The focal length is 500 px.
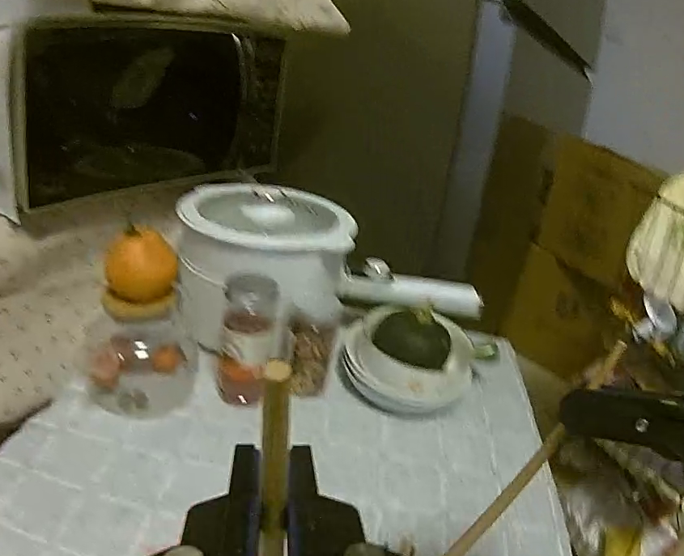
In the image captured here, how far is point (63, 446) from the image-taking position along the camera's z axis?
1.435 ft

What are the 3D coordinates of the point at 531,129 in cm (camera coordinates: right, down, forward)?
(39.7, -31.3, 95.3)

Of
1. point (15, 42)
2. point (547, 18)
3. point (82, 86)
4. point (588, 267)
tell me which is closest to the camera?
point (15, 42)

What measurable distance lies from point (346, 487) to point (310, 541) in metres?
0.434

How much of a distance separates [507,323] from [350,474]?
96.3 cm

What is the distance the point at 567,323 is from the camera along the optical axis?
1.227m

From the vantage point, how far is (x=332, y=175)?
3.325 ft

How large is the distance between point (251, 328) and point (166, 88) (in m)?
0.369

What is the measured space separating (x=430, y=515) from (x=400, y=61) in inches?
29.55

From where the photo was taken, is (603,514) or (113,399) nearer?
(113,399)

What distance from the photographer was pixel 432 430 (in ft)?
1.920

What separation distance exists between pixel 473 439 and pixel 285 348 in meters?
0.264

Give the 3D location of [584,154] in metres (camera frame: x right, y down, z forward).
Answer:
(0.599, -0.311, 1.095)

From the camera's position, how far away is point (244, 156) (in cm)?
80.4

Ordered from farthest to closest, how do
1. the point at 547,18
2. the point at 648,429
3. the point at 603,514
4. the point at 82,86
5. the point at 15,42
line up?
the point at 547,18 → the point at 603,514 → the point at 82,86 → the point at 15,42 → the point at 648,429

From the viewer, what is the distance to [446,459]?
1.783ft

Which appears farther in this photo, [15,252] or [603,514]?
[603,514]

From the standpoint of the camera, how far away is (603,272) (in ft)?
3.599

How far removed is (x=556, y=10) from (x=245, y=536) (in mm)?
1080

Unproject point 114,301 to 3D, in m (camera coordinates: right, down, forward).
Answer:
(-0.237, 0.021, 0.484)

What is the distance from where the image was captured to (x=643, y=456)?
572 mm

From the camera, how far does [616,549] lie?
58.6 cm

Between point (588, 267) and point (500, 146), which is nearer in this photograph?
point (500, 146)
